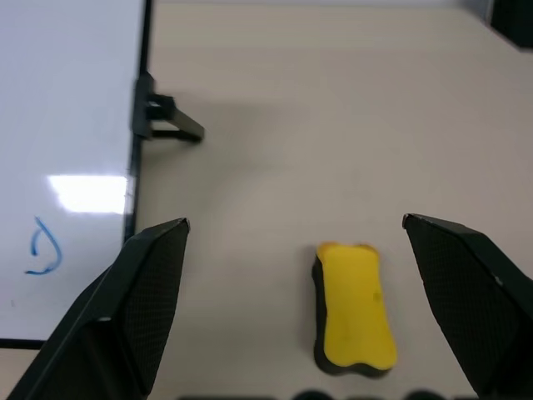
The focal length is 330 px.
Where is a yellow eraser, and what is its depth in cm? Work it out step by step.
Pixel: (356, 304)
Edges: (352, 245), (355, 373)
Size in the image = √((355 − 352)² + (373 − 245)²) = 128 px
True size ≈ 7.8 cm
Distance = focal length × true size / size in the image = 330 × 7.8 / 128 = 20.1 cm
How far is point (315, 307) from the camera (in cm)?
21.1
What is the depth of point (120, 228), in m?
0.18
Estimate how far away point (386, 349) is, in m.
0.19
